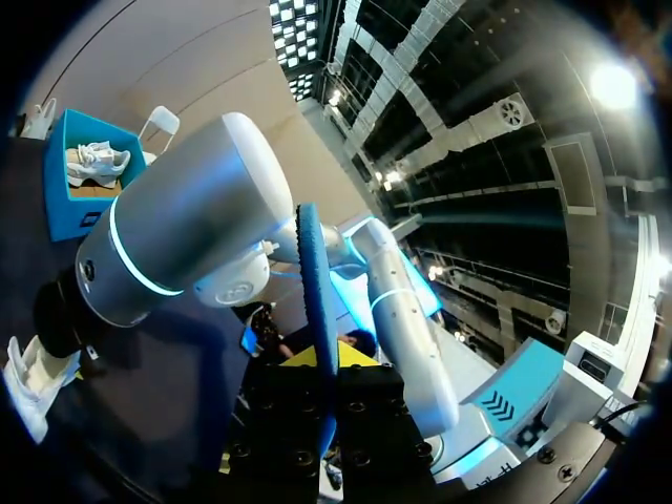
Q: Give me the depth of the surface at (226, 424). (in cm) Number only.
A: 43.9
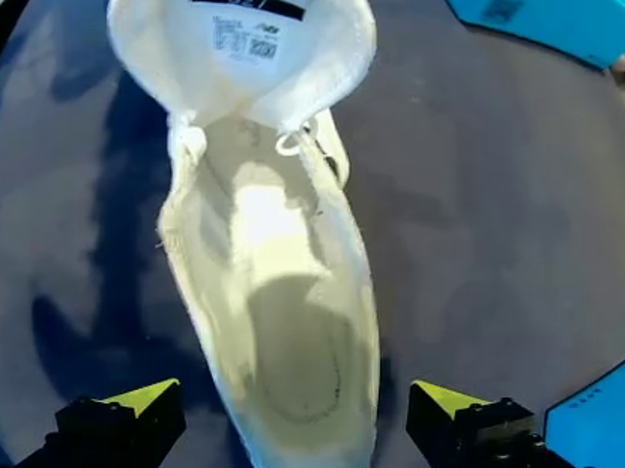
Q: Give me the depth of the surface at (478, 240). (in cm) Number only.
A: 22.4
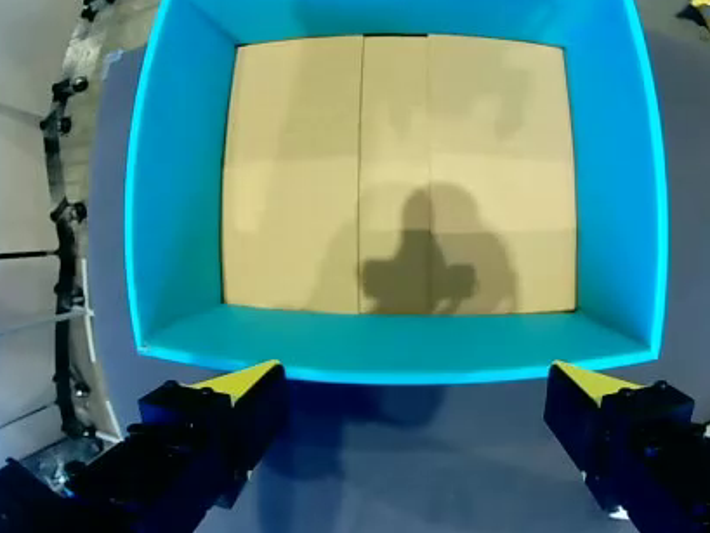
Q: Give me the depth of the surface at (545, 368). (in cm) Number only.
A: 19.5
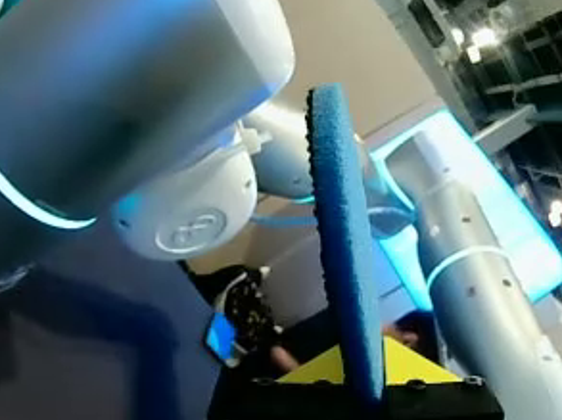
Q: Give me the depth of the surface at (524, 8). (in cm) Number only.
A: 477.9
